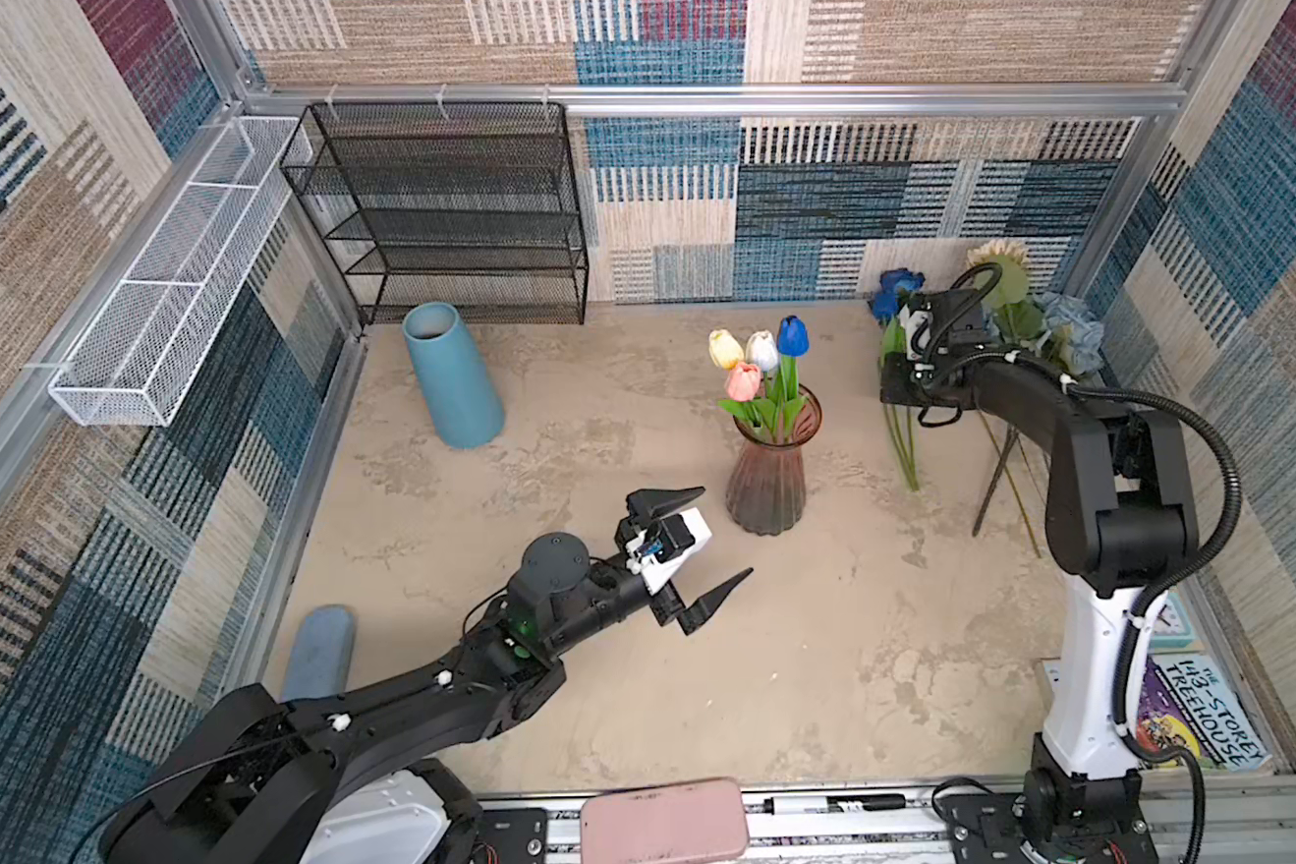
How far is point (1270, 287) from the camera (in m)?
0.850
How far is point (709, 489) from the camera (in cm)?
100.6
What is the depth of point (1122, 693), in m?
0.623
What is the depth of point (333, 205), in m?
1.106
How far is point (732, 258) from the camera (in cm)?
121.6
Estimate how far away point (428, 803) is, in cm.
62.2
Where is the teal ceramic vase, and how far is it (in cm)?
(467, 411), 100.6 cm
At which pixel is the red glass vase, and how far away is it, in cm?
(765, 489), 102.0 cm
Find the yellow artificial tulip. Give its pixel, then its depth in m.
(720, 344), 0.769 m
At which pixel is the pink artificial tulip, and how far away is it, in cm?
(744, 381), 74.2 cm
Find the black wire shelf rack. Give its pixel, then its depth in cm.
(472, 209), 113.0 cm
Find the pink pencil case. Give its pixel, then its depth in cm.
(648, 831), 74.4 cm
